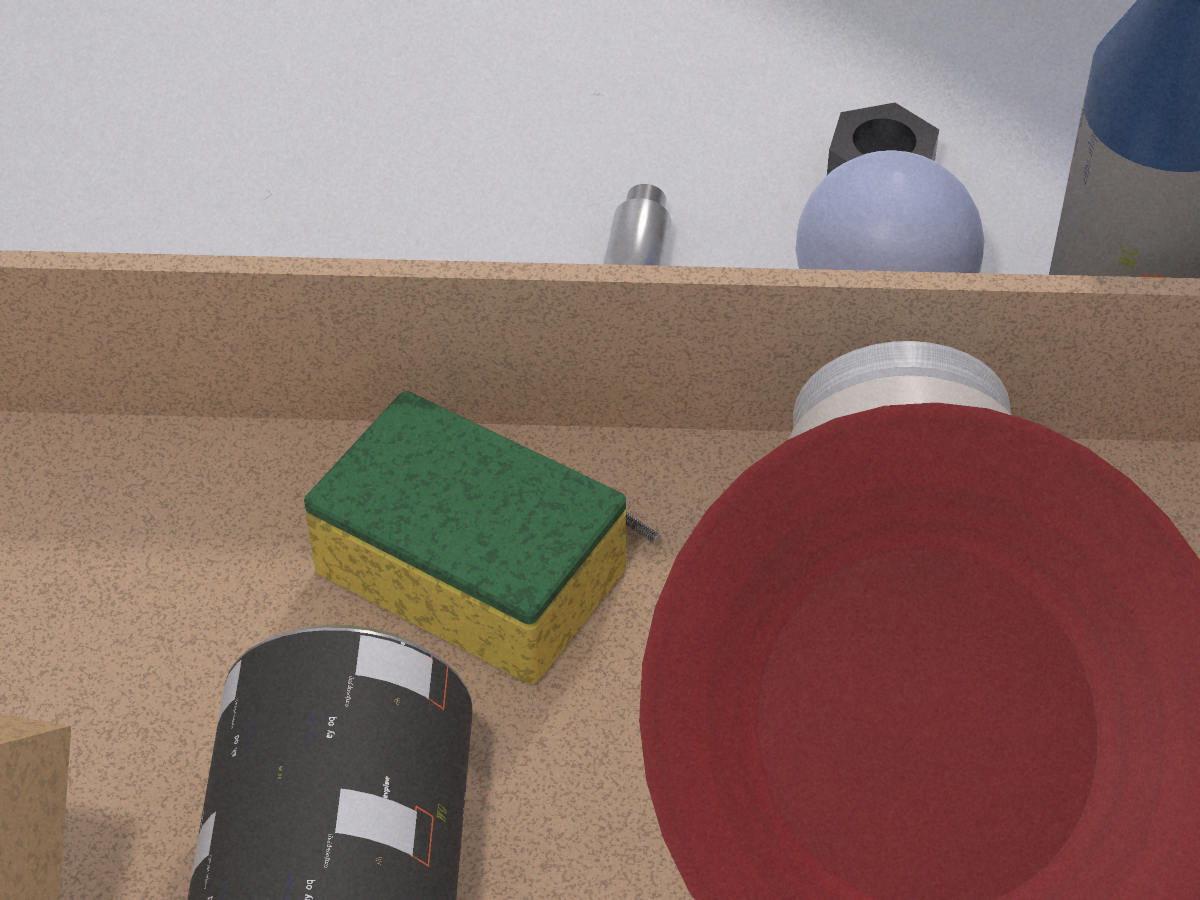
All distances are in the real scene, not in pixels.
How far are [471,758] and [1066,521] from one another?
19.7 centimetres

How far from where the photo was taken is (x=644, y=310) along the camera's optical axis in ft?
2.518

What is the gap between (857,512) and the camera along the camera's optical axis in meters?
0.664

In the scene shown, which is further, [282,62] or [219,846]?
[282,62]

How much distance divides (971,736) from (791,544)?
76 millimetres

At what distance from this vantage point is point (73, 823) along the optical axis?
709 millimetres

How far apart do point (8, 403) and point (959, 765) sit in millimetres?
362

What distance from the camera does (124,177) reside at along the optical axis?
35.49 inches

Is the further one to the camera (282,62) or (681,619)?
(282,62)

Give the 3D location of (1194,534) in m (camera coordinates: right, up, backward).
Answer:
(0.200, -0.028, -0.780)

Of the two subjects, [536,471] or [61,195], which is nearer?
[536,471]

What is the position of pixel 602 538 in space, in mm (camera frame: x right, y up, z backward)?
(1, -28, -737)

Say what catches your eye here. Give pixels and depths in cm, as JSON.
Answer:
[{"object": "sponge", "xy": [468, 535], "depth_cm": 73.1}, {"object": "ball", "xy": [890, 218], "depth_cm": 79.5}]

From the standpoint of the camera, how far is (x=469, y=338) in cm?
78.1

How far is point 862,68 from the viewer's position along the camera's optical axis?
942 mm

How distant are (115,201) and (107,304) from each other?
0.129 metres

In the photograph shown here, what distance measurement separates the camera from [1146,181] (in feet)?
2.469

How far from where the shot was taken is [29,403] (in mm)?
815
